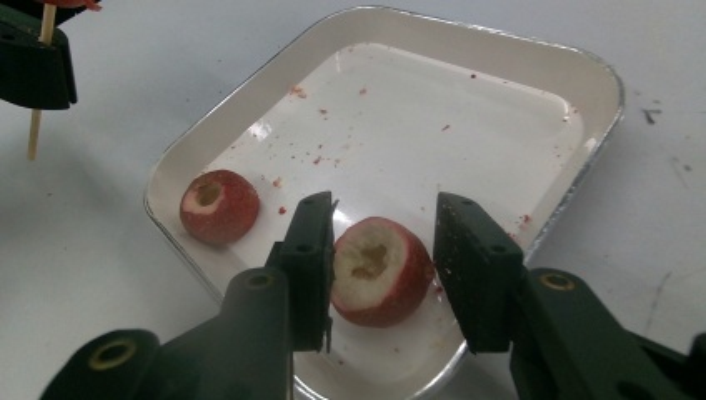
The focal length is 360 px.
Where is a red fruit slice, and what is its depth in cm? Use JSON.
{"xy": [383, 267], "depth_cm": 9.1}
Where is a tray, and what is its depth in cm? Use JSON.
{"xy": [408, 105], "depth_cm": 16.4}
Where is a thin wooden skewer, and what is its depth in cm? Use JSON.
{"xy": [47, 40], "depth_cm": 11.2}
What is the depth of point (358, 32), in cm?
19.8
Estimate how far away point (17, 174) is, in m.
0.23
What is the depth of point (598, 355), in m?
0.05
